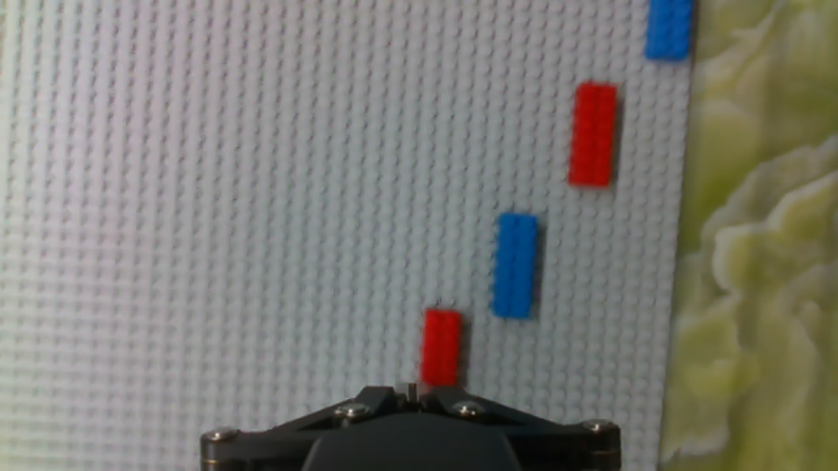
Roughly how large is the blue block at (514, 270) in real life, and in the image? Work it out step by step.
True span ≈ 4.7 cm
Endpoints: (511, 317), (519, 214)
Span in pixels = √((519 - 511)² + (317 - 214)²) = 103 px
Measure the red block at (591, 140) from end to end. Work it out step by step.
True span ≈ 4.6 cm
Endpoints: (588, 185), (597, 84)
Span in pixels = √((597 - 588)² + (185 - 84)²) = 101 px
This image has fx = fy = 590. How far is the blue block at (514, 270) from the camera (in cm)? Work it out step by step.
Distance = focal length · true span / span in pixels = 590 · 4.7 / 103 = 26.9 cm
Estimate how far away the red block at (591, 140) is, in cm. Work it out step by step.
Distance = focal length · true span / span in pixels = 590 · 4.6 / 101 = 26.9 cm
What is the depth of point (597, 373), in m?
0.28
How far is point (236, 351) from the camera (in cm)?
26.6
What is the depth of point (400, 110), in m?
0.27
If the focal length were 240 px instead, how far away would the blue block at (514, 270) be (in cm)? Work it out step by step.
Distance = focal length · true span / span in pixels = 240 · 4.7 / 103 = 11.0 cm
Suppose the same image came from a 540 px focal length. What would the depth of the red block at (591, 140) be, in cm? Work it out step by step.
Distance = focal length · true span / span in pixels = 540 · 4.6 / 101 = 24.6 cm
